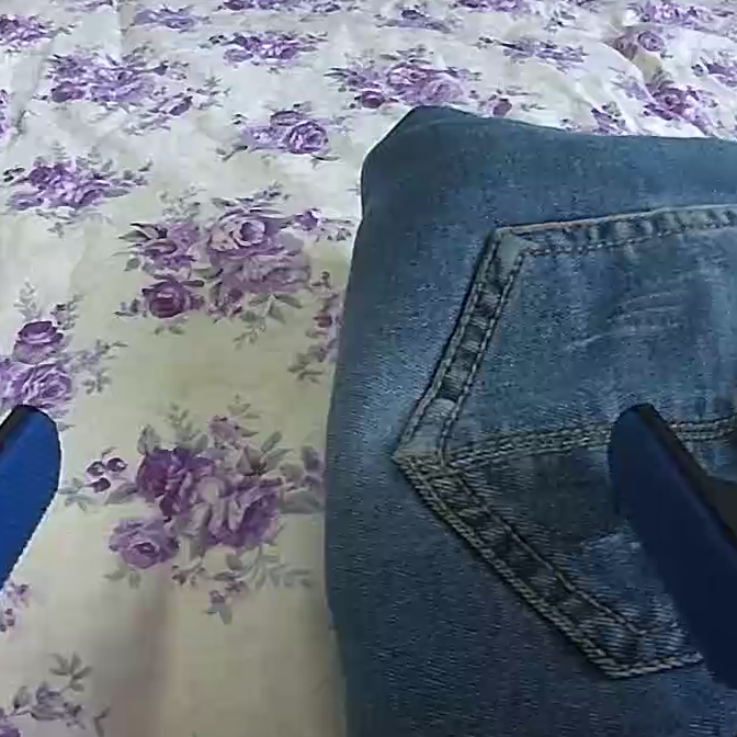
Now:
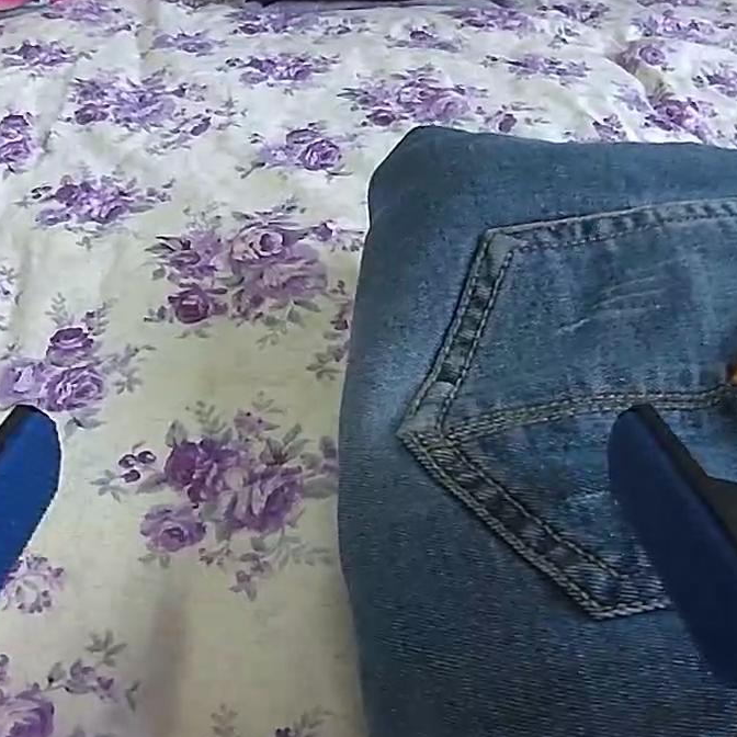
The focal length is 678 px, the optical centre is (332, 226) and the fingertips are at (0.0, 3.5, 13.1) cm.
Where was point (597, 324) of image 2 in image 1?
[610, 341]
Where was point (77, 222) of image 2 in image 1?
[49, 206]
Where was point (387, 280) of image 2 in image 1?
[383, 279]
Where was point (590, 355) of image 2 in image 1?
[603, 377]
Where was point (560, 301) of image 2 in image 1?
[572, 312]
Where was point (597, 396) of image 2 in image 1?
[612, 424]
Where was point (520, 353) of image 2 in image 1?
[527, 370]
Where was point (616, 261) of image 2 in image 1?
[634, 270]
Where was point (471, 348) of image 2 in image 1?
[474, 361]
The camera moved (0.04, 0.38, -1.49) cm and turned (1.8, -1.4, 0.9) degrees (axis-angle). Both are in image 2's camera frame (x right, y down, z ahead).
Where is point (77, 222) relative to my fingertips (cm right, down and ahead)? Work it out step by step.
Same point in image 1: (49, 206)
Lens distortion: significant, but it mostly cancels in the depth
With the camera's turn undone = (49, 206) rotated by (-1.8, 1.4, -0.9) degrees = (68, 232)
Disparity in y = 232 - 222 = 10 px
Pixels from centre = 232 - 226 = 6 px
Depth = (focal length * move down - pixels from centre * move ahead) / disparity = (678 * 0.38 - 6 * (-1.49)) / 10 = (257.64 - (-8.94)) / 10 = 266.58 / 10 = 26.7 cm
Right of the camera ~ -10.6 cm
Down from the camera ~ -0.2 cm
Offset = (right, down, depth) - fingertips = (-10.6, -0.2, 26.7) - (0.0, 3.5, 13.1) = (-10.6, -3.7, 13.6) cm
Would closing now pinch that exact spot? no
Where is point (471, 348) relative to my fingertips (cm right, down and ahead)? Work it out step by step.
Same point in image 1: (474, 361)
Lens distortion: small
With the camera's turn undone = (474, 361) rotated by (-1.8, 1.4, -0.9) degrees = (495, 382)
Disparity in y = 382 - 348 = 34 px
Pixels from centre = 382 - 226 = 156 px
Depth = (focal length * move down - pixels from centre * move ahead) / disparity = (678 * 0.38 - 156 * (-1.49)) / 34 = (257.64 - (-232.44)) / 34 = 490.08 / 34 = 14.4 cm
Right of the camera = (x - centre x) * depth / focal length = (471 - 332) * 14.4 / 678 = 3.0 cm
Down from the camera = (y - centre y) * depth / focal length = (348 - 226) * 14.4 / 678 = 2.6 cm
Offset = (right, down, depth) - fingertips = (3.0, 2.6, 14.4) - (0.0, 3.5, 13.1) = (3.0, -0.9, 1.3) cm
Would closing now pinch that exact spot? maybe
